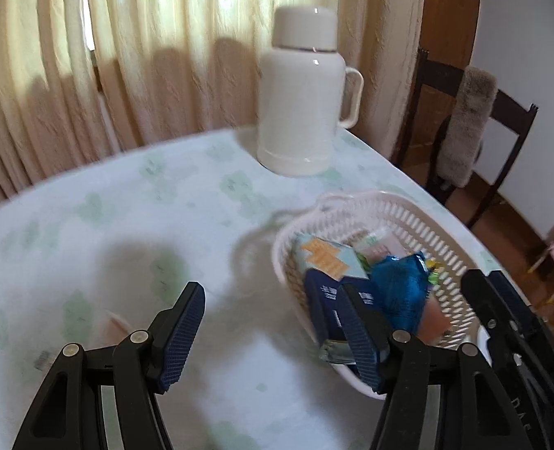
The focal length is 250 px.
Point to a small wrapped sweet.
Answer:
(42,361)

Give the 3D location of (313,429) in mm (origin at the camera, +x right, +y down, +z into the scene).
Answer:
(30, 160, 148)

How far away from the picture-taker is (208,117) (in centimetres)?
78.0

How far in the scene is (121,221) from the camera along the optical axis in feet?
0.939

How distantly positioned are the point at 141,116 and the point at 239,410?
2.523 ft

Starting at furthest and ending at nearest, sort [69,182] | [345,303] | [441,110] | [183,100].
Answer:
1. [441,110]
2. [183,100]
3. [69,182]
4. [345,303]

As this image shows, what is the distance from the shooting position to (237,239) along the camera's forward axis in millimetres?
281

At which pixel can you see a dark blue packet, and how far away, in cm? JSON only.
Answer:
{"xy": [323, 303], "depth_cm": 14.4}

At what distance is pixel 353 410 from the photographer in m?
0.158

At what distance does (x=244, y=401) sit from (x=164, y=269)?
0.155 meters

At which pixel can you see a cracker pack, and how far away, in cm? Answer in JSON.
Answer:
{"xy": [327, 256], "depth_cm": 19.1}

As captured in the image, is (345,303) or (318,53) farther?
(318,53)

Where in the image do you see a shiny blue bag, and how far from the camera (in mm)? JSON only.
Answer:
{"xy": [399, 289], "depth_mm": 160}

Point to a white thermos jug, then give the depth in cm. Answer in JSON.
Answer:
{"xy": [303, 94], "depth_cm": 28.8}

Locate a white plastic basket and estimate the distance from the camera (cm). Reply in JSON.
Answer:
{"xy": [403, 217], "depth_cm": 23.8}

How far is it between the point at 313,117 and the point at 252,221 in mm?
160

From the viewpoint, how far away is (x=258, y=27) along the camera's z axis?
2.035 ft

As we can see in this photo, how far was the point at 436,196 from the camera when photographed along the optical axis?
0.739m

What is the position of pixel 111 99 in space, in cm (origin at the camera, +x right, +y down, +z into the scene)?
(-53.1, -40.2, 60.9)

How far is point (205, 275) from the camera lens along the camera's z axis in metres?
0.246

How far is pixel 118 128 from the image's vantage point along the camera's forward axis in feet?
2.284

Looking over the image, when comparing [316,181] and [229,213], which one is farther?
[316,181]

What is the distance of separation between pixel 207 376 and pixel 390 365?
165 mm
